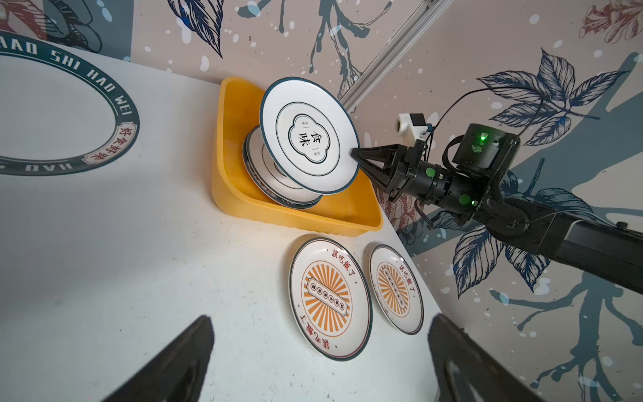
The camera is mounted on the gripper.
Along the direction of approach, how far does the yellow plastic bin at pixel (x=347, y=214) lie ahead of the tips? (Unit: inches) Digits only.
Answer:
16
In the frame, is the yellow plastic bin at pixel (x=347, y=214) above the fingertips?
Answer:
yes
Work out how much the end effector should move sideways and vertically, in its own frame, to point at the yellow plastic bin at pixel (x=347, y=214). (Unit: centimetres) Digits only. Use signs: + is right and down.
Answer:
(+7, +19)
